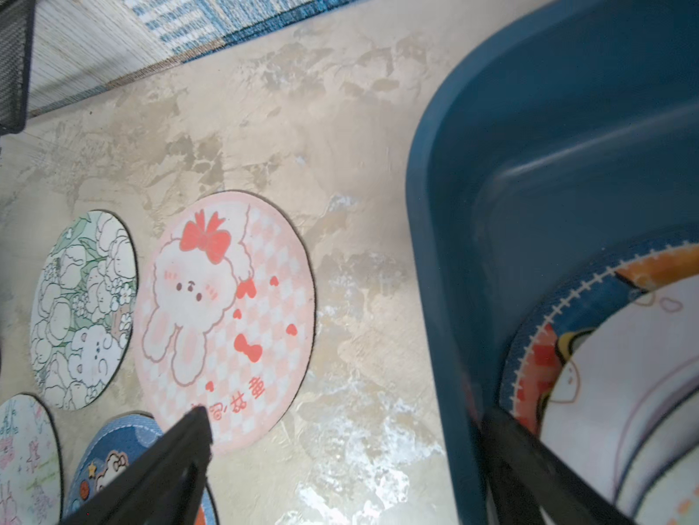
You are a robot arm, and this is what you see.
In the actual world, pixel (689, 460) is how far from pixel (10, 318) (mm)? 579mm
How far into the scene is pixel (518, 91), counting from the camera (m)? 0.11m
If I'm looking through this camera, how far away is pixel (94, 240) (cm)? 30cm
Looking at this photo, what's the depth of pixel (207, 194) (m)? 0.25m
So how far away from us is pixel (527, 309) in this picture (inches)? 6in
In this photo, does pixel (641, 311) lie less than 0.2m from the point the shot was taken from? yes
